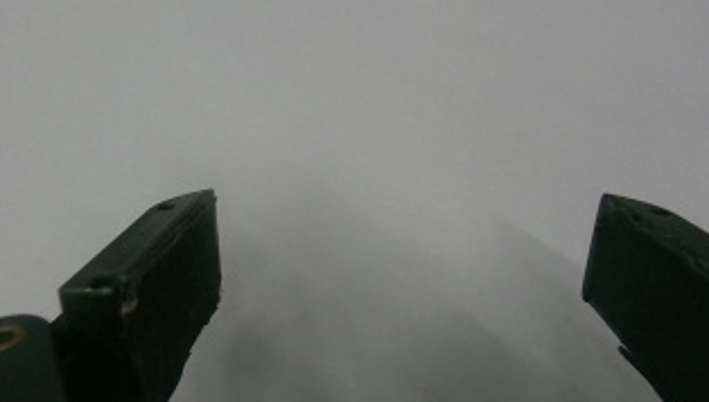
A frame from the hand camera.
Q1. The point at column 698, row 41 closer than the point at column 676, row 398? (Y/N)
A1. N

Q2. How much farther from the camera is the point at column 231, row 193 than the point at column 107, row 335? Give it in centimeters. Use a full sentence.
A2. The distance from the camera to the point at column 231, row 193 exceeds that to the point at column 107, row 335 by 8.6 centimetres.

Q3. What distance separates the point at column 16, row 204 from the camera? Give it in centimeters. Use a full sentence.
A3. From where the picture was taken, the point at column 16, row 204 is about 14.2 centimetres away.

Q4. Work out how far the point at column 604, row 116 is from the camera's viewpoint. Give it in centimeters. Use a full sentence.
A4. Seen from the camera, the point at column 604, row 116 lies at a depth of 18.7 centimetres.

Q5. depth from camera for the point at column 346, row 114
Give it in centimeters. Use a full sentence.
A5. In this image, the depth of the point at column 346, row 114 is roughly 17.4 centimetres.

